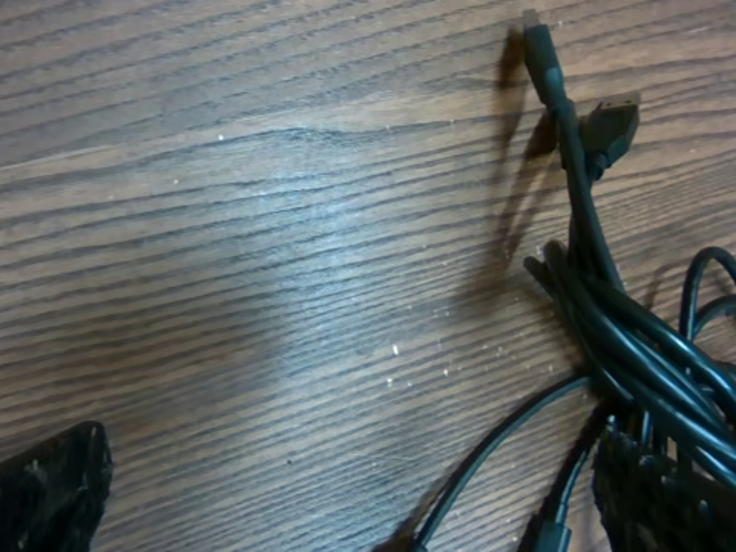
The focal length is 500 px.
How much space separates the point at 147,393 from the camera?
0.145 meters

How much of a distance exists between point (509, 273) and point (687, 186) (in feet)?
0.296

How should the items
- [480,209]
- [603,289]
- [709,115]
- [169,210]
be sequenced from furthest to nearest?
[709,115] → [480,209] → [169,210] → [603,289]

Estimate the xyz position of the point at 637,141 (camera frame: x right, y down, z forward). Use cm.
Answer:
(10.6, -5.3, 19.7)

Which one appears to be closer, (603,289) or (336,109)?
(603,289)

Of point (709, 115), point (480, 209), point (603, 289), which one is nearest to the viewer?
point (603, 289)

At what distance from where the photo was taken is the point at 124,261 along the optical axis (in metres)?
0.145

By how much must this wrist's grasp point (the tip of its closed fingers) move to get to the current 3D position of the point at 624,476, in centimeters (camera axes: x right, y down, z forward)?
(4.7, 0.1, -0.8)

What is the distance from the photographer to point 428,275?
17.0 cm

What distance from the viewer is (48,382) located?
0.452 ft

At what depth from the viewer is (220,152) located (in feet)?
0.505

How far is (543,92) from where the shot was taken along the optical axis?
16.0cm

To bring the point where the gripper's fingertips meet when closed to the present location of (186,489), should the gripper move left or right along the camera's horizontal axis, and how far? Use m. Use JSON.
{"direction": "left", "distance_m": 0.051}

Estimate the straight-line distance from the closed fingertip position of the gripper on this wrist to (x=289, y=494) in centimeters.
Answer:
7.1

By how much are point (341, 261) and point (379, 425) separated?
0.180ft

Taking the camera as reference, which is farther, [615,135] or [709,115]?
[709,115]

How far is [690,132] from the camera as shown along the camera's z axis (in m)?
0.205

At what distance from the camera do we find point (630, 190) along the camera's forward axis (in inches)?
7.67

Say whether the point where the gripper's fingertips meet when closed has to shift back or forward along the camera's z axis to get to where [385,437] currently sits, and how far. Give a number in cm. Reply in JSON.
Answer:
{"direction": "forward", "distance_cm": 6.8}

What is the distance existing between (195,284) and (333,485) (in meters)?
0.076

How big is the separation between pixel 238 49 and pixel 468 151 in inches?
3.30

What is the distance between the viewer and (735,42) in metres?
0.214

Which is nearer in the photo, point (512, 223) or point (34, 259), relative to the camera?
point (34, 259)

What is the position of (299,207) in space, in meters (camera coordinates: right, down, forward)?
(-0.022, -0.022, 0.160)

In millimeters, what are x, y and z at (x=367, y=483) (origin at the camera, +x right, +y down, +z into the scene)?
(0, 67, 161)

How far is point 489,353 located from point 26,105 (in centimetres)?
16.3

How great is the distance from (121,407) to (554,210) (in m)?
0.159
